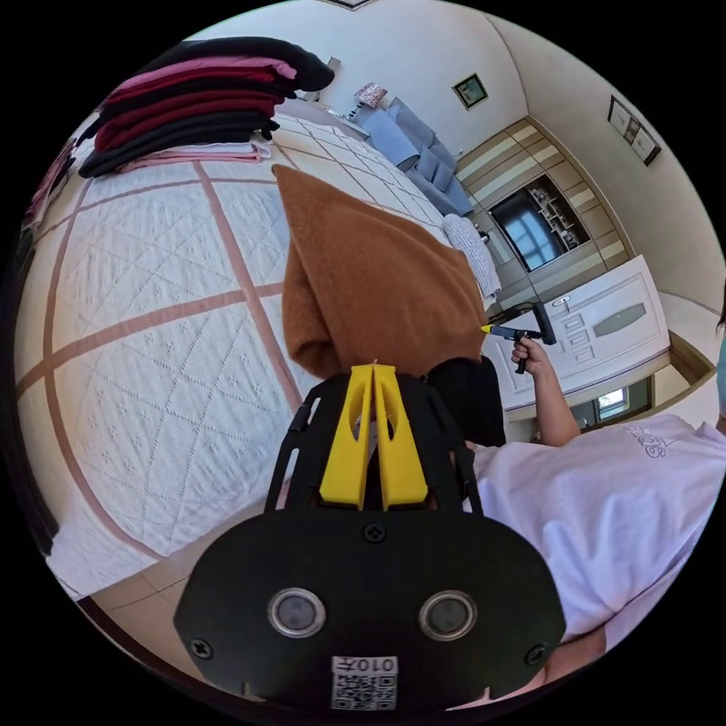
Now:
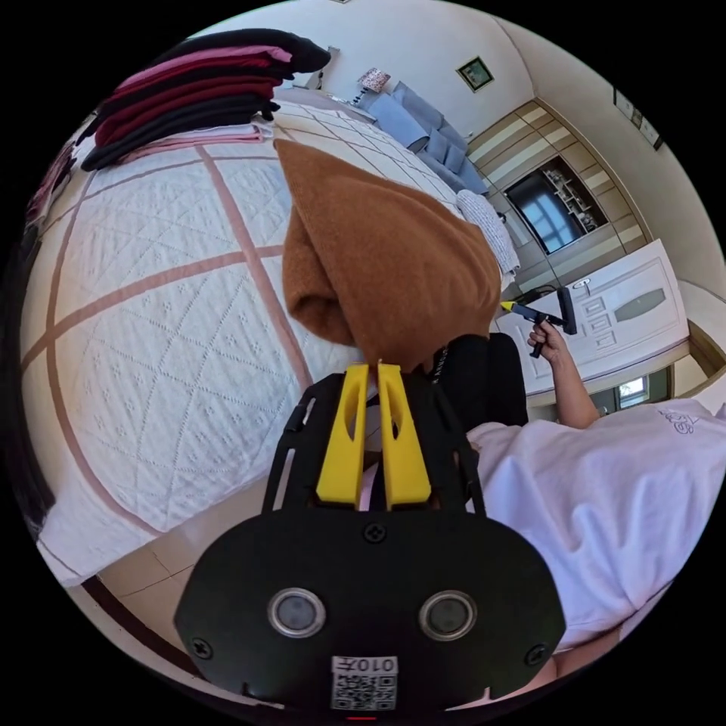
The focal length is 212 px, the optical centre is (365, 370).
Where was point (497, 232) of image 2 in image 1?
[480, 256]
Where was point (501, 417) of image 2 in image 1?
[480, 439]
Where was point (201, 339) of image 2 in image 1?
[206, 380]
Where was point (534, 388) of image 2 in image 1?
[514, 403]
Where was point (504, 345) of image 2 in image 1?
[483, 368]
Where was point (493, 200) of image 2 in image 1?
[478, 218]
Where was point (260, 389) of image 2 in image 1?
[261, 426]
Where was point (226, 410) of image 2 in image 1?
[230, 446]
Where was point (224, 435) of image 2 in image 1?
[228, 468]
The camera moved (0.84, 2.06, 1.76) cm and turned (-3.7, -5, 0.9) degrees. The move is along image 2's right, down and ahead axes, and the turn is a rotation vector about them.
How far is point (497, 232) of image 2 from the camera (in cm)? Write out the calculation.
Match in image 1: (480, 256)
Lens distortion: too large to triangulate
Depth by eye ≈ 52.0 cm
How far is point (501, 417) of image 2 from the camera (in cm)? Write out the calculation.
Match in image 1: (480, 439)
Lens distortion: too large to triangulate
Depth by eye ≈ 41.1 cm
